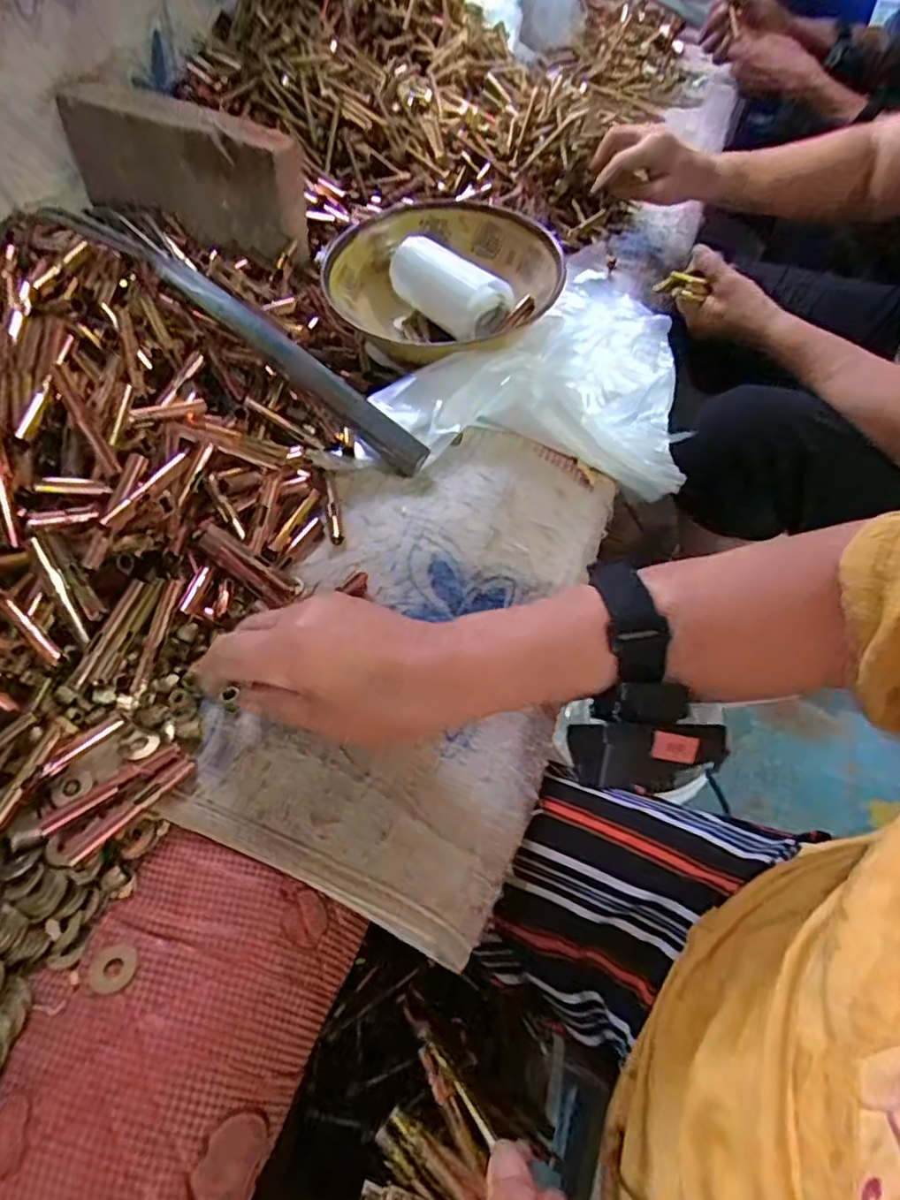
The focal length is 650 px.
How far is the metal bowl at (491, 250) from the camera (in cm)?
53.8
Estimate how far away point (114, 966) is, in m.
0.278
